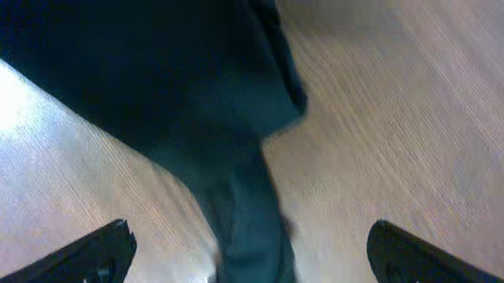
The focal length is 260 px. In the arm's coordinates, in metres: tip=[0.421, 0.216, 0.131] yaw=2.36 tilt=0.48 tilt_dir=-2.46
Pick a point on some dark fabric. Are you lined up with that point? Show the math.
Dark fabric: pixel (172, 70)
Where the gripper would land: (241, 187)
Error right in the image: about -0.061 m
Error up in the image: about 0.101 m
Image right, in the arm's axes = (cos(yaw), sin(yaw)) = (cos(2.36), sin(2.36)) = (-0.710, 0.704)
Image up, in the arm's axes = (-sin(yaw), cos(yaw)) = (-0.704, -0.710)
Move = error right * image right + error up * image up = -0.061 * (-0.710, 0.704) + 0.101 * (-0.704, -0.710) = (-0.028, -0.115) m
Target = tip + move = (0.421, 0.216) + (-0.028, -0.115) = (0.393, 0.101) m
Length of the move = sqrt((-0.028)^2 + (-0.115)^2) = 0.118 m
Lined up (within 0.02 m)? 0.118 >= 0.02, so no
